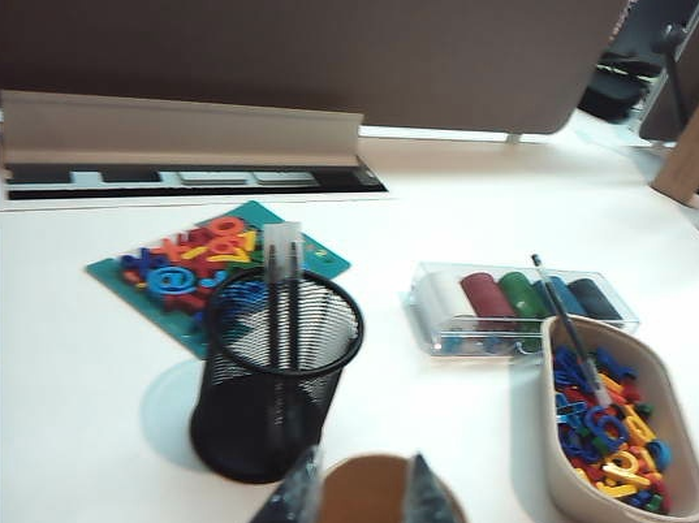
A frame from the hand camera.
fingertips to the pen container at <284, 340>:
11in
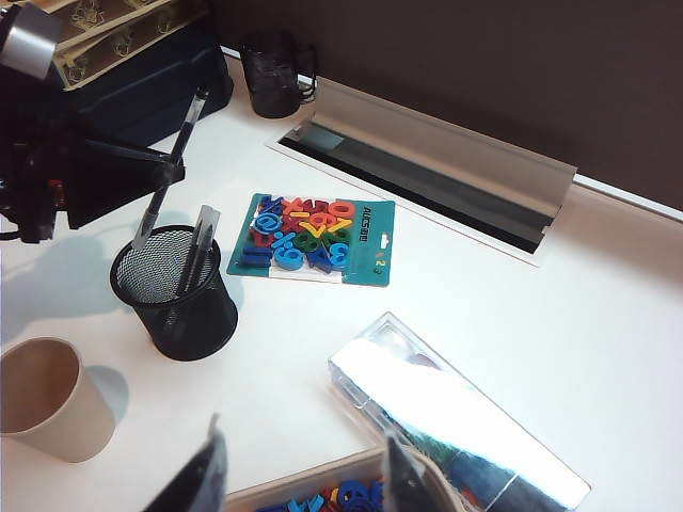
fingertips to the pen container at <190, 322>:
14in
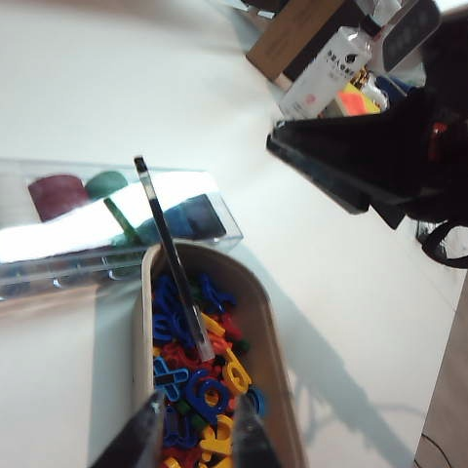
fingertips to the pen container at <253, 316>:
10in
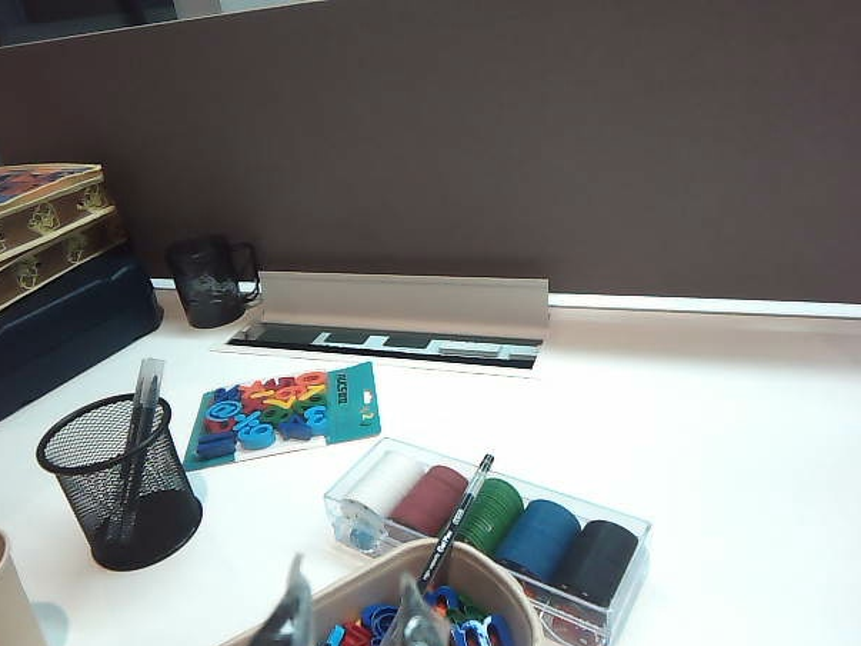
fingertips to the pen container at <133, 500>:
16in
